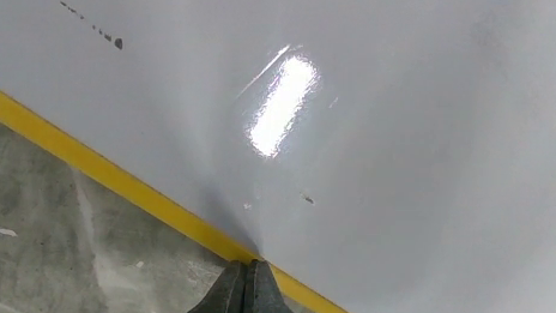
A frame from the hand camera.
1. aligned with the glossy whiteboard at (x=378, y=85) within 1 inch? (Y/N)
N.
2. depth of the glossy whiteboard at (x=378, y=85)
Tell me briefly.
The camera is 5.3 inches from the glossy whiteboard at (x=378, y=85).
